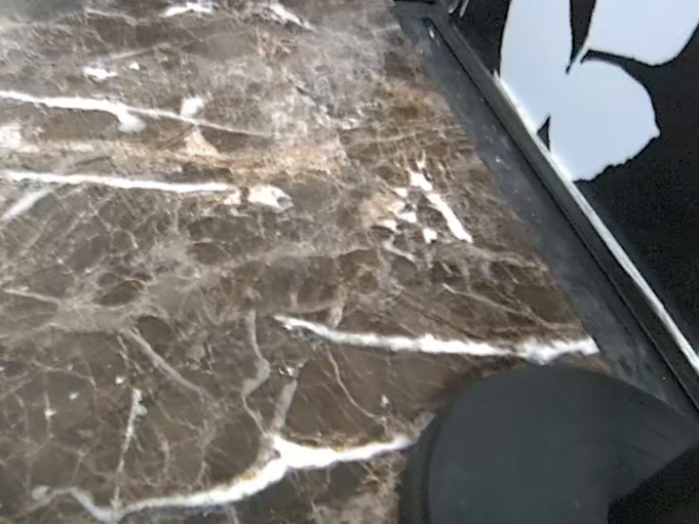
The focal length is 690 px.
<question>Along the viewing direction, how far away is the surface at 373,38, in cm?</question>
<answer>That's 36 cm.</answer>
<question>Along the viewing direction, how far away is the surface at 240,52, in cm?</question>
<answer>That's 32 cm.</answer>
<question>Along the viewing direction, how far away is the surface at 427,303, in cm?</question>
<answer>That's 26 cm.</answer>
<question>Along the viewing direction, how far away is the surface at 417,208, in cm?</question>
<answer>That's 29 cm.</answer>
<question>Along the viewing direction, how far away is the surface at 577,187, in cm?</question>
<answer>That's 41 cm.</answer>
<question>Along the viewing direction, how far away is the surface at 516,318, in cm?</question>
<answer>That's 26 cm.</answer>
